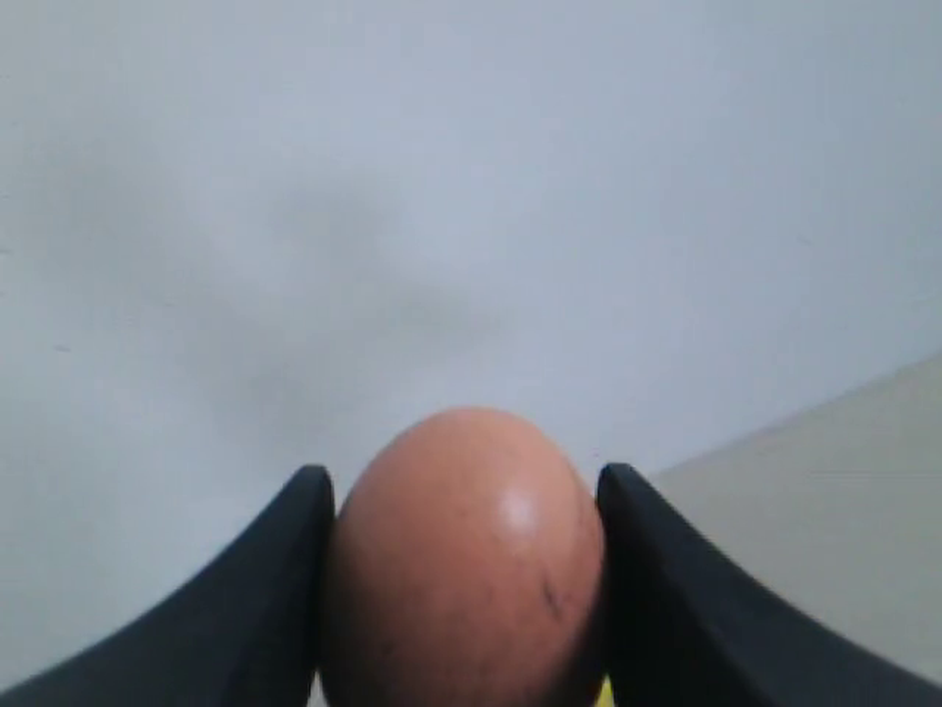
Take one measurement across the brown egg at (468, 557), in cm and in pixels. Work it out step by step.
Physical size: about 3.6 cm
Endpoints: (328, 557), (602, 557)
Apparent size = 602 - 328 = 274 px
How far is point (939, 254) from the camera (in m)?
0.38
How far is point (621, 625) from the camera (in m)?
0.10
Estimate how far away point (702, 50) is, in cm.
34.3
